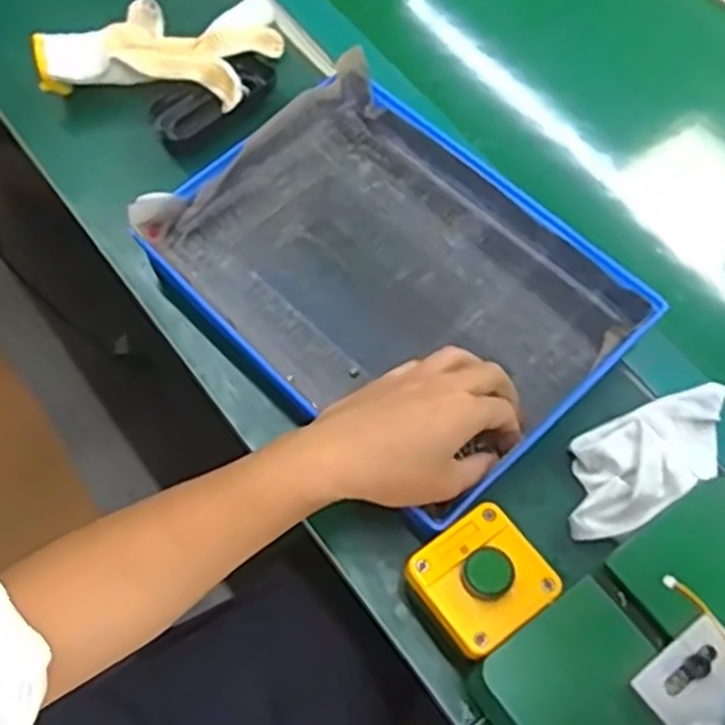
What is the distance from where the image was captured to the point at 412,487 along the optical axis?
1.558ft

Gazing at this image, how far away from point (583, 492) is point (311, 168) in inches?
13.19

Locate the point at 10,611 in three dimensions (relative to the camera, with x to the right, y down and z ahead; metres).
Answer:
(-0.203, 0.144, 0.442)

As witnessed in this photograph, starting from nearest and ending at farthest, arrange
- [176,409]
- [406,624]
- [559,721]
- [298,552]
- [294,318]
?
[559,721] → [406,624] → [294,318] → [298,552] → [176,409]

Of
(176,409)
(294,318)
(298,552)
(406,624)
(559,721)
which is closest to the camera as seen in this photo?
(559,721)

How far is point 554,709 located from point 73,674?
28.8cm

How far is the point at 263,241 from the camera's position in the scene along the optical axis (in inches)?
24.71

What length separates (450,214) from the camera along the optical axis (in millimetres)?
643

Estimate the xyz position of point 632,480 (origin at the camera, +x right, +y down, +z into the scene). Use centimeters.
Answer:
(17.8, 7.8, 53.5)

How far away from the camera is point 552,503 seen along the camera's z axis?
541mm

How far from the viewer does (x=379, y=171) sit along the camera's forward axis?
65.4 centimetres

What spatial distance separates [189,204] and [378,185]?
5.98 inches

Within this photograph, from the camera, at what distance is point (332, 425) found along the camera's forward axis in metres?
0.479

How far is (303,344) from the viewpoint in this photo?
0.583 metres

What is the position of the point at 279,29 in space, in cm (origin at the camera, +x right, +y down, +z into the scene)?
(-7.6, -30.5, 74.1)

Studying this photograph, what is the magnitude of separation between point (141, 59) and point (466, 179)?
0.291m

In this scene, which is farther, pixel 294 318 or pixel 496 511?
pixel 294 318

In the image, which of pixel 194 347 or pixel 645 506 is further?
pixel 194 347

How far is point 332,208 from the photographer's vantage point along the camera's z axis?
2.087ft

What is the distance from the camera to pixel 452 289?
1.994ft

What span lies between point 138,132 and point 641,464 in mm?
481

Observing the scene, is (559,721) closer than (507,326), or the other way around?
(559,721)

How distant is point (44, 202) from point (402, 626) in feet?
3.820
